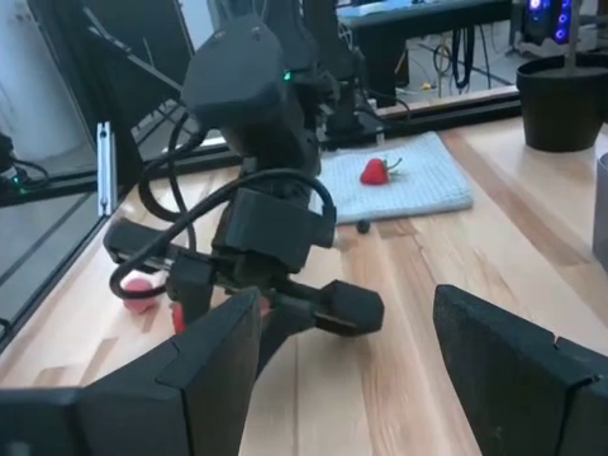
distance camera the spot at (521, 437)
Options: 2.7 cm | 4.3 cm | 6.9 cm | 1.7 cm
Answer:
6.9 cm
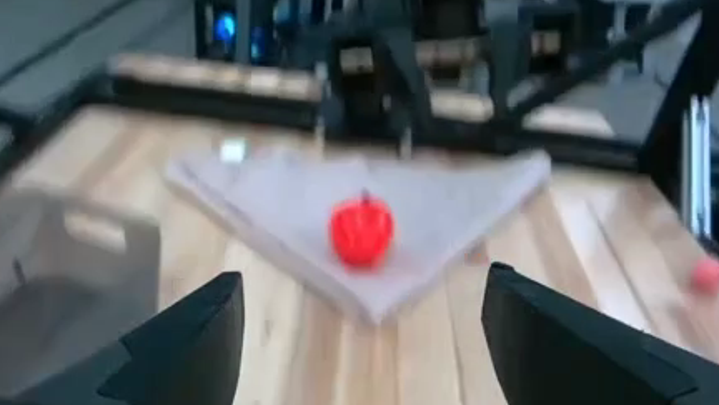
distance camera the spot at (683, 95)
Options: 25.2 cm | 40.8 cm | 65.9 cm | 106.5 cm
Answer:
65.9 cm
